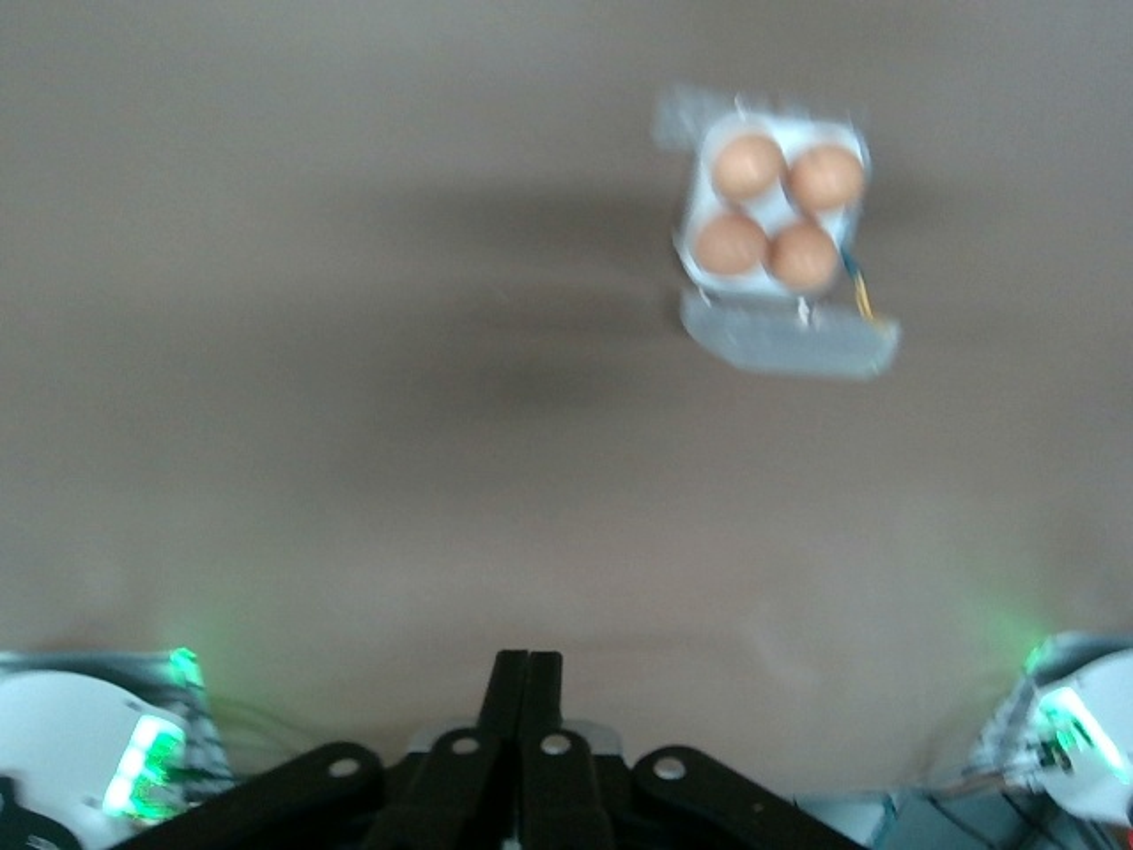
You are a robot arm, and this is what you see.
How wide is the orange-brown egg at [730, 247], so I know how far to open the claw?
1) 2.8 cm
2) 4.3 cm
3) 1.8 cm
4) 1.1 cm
2
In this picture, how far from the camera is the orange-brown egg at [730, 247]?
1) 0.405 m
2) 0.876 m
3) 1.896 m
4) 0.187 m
1
